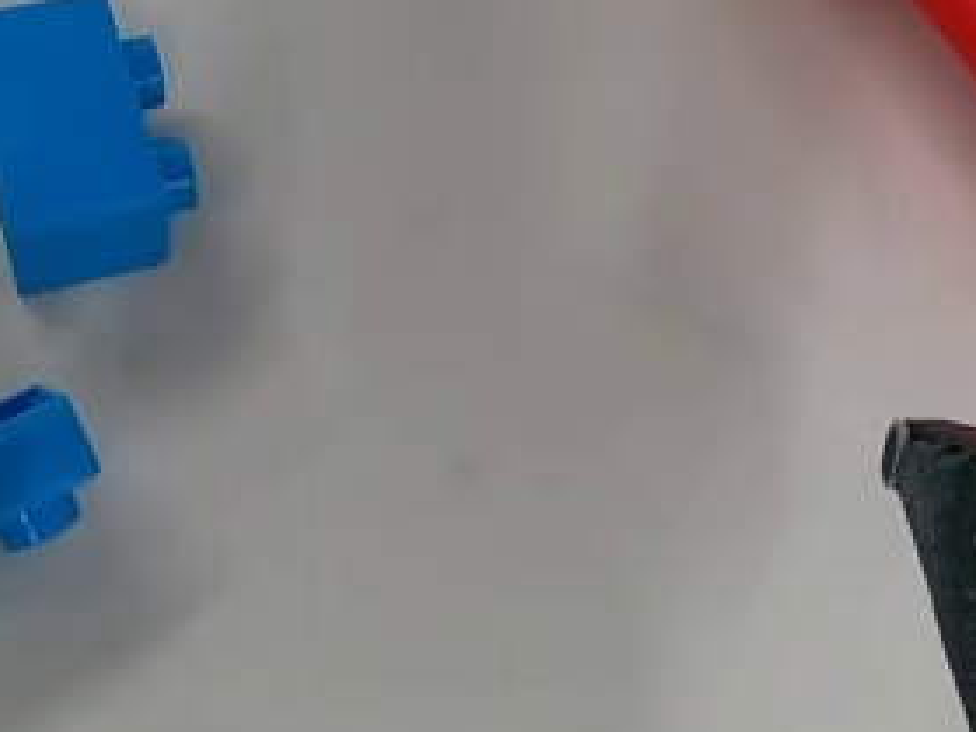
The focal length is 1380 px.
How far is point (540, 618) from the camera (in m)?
0.160
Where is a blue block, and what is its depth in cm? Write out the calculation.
Location: (89, 187)
Opposite edges: (49, 1), (117, 273)
Span in the image = sqrt((117 - 49)**2 + (273 - 1)**2) = 280 px
Real span ~ 3.3 cm
Distance from the camera = focal length * real span / span in the image = 1380 * 3.3 / 280 = 16.3 cm
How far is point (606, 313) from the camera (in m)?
0.178
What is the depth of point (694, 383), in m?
0.174
